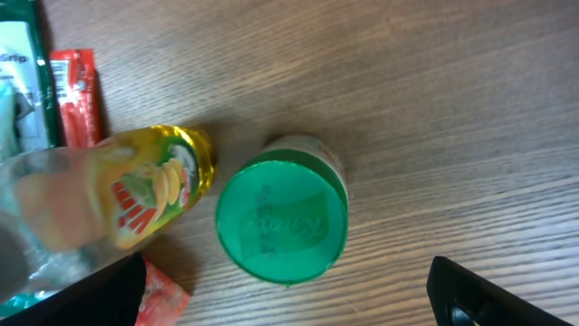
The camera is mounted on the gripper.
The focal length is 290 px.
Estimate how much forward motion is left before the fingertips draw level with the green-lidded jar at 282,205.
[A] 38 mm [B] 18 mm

A

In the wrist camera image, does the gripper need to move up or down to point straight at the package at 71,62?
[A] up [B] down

A

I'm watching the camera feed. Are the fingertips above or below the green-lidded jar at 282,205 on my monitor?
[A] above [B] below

B

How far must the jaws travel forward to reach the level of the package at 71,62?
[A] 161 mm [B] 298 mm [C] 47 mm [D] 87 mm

A

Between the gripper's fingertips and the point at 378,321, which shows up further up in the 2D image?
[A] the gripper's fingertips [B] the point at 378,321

A

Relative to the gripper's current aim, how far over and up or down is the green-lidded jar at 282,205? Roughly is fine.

left: 2 mm, then up: 0 mm

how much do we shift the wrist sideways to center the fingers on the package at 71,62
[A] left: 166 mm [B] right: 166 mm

A

